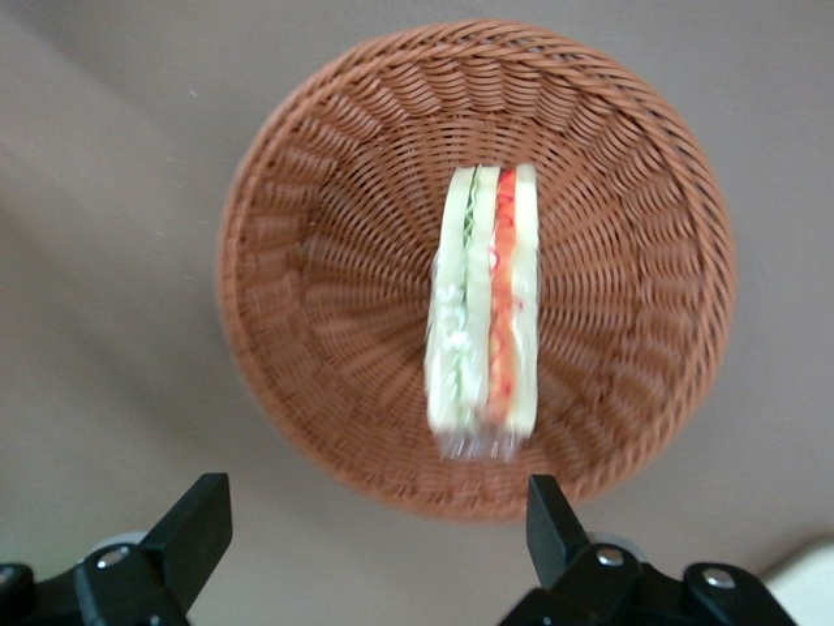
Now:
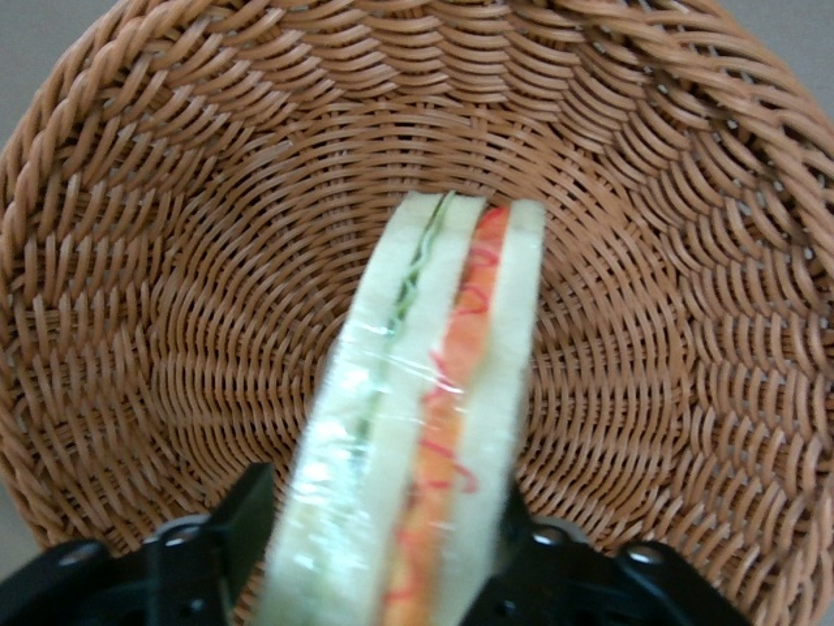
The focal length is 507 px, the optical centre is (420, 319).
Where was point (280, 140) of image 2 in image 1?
[374, 146]
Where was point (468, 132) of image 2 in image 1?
[484, 129]
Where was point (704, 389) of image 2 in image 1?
[644, 267]
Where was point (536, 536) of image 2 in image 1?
on the gripper
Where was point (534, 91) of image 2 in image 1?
[520, 102]
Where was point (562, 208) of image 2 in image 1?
[544, 166]
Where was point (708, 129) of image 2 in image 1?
[612, 115]
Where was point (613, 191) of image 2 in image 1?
[574, 152]
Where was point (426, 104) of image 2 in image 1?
[458, 115]
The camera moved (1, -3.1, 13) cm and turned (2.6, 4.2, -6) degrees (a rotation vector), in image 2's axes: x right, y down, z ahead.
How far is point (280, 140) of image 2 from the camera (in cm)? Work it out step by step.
In image 1: (374, 146)
Lens distortion: small
Corrected for the turn = (374, 146) rotated by (-2.6, -4.2, 6) degrees = (354, 164)
Parallax in x = 354 - 280 = 74 px
Pixels from centre = 354 - 420 = -66 px
Depth = (focal length * move right - pixels from centre * move ahead) / parallax = (507 * 1 - (-66) * 13) / 74 = (507 - (-858)) / 74 = 1365 / 74 = 18.4 cm
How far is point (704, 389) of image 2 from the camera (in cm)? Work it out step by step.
In image 1: (644, 267)
Lens distortion: small
Corrected for the turn = (644, 267) rotated by (-2.6, -4.2, 6) degrees = (603, 312)
Parallax in x = 603 - 704 = -101 px
Pixels from centre = 603 - 420 = 183 px
Depth = (focal length * move right - pixels from centre * move ahead) / parallax = (507 * 1 - 183 * 13) / (-101) = (507 - 2379) / (-101) = -1872 / (-101) = 18.5 cm
